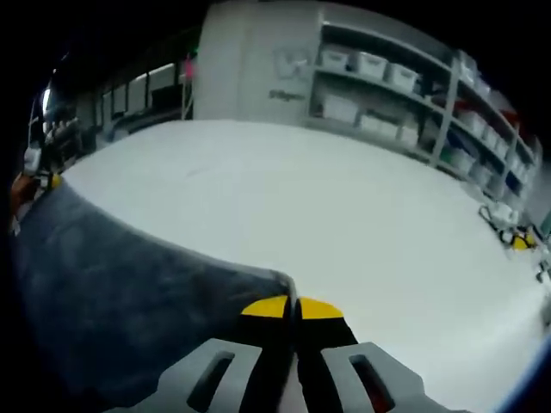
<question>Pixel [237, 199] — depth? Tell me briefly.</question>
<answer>The picture puts pixel [237, 199] at a depth of 21.6 cm.</answer>
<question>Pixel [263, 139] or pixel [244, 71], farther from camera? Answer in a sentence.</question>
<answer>Of pixel [263, 139] and pixel [244, 71], the one sitting further away is pixel [244, 71].</answer>
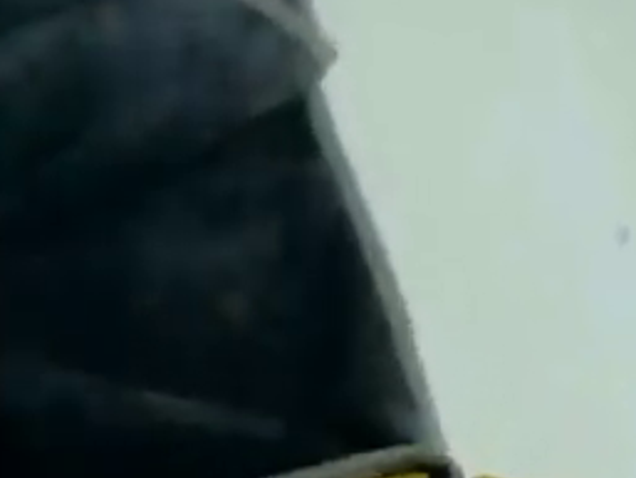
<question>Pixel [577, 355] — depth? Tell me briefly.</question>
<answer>The picture puts pixel [577, 355] at a depth of 24.7 cm.</answer>
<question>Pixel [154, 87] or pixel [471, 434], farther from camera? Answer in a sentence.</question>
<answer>Of pixel [154, 87] and pixel [471, 434], the one sitting further away is pixel [471, 434].</answer>
